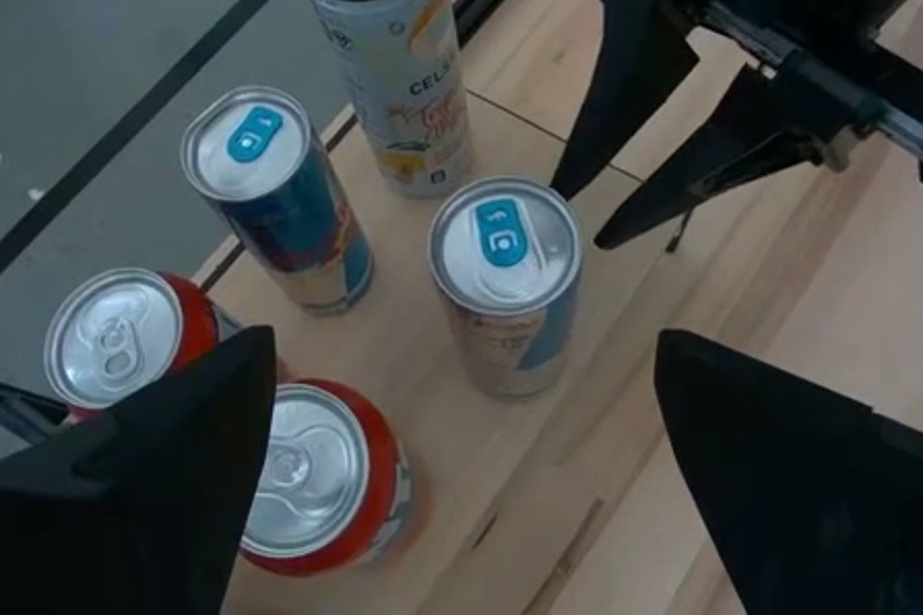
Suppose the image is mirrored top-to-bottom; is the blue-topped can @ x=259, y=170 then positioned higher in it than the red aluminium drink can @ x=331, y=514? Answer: No.
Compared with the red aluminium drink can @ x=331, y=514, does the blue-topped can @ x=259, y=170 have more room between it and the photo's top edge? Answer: No.
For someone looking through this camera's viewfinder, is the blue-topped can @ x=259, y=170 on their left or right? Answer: Left.
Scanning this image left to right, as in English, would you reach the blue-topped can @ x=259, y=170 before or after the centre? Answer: Before.
